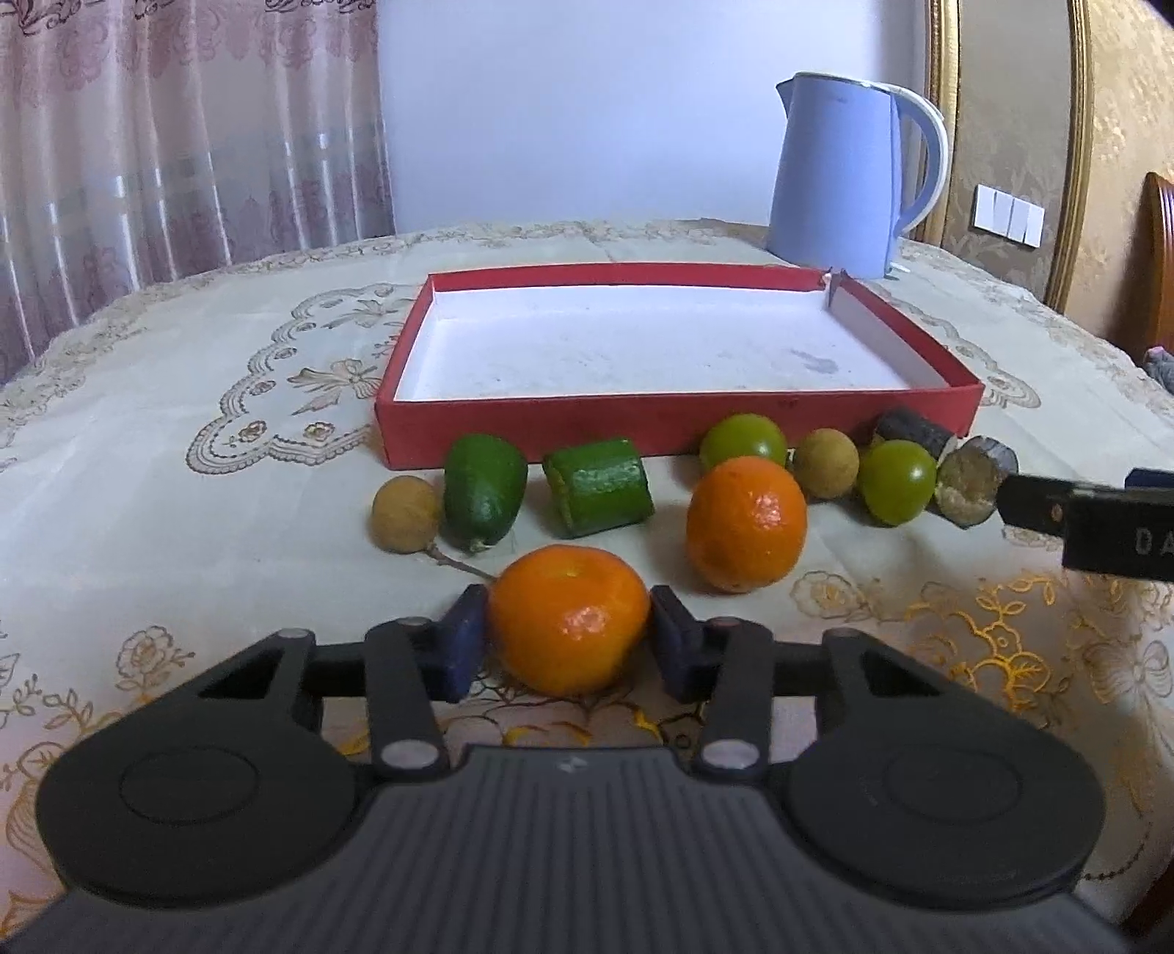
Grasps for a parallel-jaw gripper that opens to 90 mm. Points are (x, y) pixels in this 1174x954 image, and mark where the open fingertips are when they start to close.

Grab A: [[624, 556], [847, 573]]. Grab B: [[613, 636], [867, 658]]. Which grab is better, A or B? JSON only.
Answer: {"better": "A", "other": "misses"}

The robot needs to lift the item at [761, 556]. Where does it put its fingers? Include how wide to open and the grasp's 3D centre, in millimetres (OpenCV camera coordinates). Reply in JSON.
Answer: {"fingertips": [[654, 530], [825, 578]], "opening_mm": 62, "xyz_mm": [57, 30, 178]}

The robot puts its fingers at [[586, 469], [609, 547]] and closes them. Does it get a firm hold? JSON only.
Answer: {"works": true}

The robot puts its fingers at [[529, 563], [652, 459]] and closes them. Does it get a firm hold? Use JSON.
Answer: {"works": false, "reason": "blocked"}

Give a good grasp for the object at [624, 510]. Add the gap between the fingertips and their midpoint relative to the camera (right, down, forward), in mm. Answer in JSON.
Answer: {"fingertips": [[533, 538], [660, 485]], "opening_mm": 56, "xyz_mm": [11, 17, 200]}

